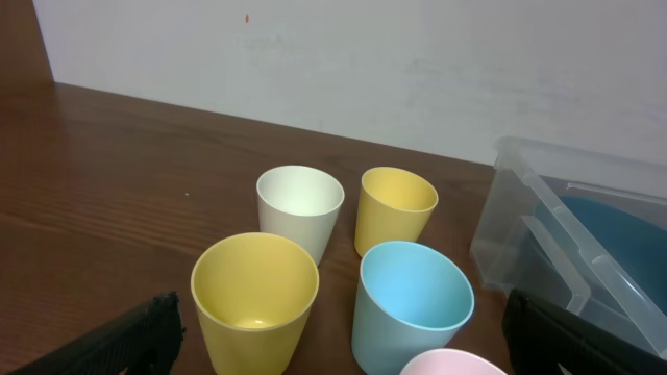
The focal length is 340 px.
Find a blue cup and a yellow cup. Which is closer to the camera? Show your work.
Blue cup: pixel (415, 297), depth ~ 27.1 cm
Yellow cup: pixel (399, 196), depth ~ 35.8 cm
Compare the depths: 27.1 < 35.8
Closer to the camera: blue cup
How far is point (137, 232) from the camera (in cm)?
33.3
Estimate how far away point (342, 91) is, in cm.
55.5
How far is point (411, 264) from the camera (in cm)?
26.4
